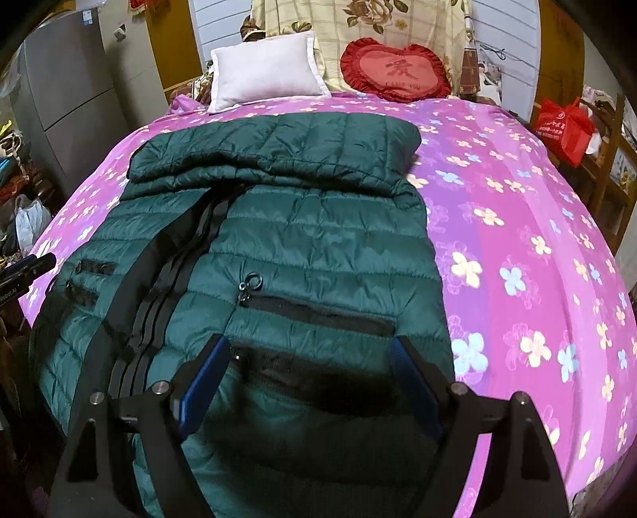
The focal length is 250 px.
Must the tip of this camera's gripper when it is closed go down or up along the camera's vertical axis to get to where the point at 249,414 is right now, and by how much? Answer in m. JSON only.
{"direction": "down", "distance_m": 0.044}

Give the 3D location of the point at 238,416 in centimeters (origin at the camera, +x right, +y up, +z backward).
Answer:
(-3.9, -8.2, -11.7)

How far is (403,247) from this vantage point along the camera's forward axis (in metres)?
0.187

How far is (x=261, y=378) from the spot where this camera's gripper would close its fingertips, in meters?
0.038

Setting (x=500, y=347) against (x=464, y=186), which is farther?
(x=464, y=186)

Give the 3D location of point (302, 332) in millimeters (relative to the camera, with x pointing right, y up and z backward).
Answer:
(-3, -38, -153)

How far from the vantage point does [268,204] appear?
0.781ft

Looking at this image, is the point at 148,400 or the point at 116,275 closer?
the point at 148,400

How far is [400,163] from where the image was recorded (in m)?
0.250

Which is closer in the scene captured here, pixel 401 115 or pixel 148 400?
pixel 148 400

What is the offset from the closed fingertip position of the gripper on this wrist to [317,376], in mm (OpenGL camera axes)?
(5, -24, -3)

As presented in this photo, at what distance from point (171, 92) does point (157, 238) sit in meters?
1.519

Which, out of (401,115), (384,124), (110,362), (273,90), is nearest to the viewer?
(110,362)

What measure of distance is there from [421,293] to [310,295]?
3.13 inches

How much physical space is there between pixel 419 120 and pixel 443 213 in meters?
0.399

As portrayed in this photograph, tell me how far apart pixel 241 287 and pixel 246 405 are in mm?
87

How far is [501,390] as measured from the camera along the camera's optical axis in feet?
0.421

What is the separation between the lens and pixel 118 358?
0.138 meters

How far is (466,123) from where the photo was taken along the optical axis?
0.491m

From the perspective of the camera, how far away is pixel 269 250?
0.649ft

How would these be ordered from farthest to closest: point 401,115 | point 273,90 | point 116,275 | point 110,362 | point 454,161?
1. point 273,90
2. point 401,115
3. point 454,161
4. point 116,275
5. point 110,362

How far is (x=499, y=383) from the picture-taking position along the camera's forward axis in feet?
0.434

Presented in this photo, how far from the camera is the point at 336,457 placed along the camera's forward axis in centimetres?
9.9

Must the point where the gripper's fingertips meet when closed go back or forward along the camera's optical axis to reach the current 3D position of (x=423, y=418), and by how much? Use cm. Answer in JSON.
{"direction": "back", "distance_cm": 6.2}

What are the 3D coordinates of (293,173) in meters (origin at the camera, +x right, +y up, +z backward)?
(-0.015, 0.104, -0.244)

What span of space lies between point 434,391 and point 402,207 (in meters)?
0.195

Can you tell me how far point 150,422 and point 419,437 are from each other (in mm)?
125
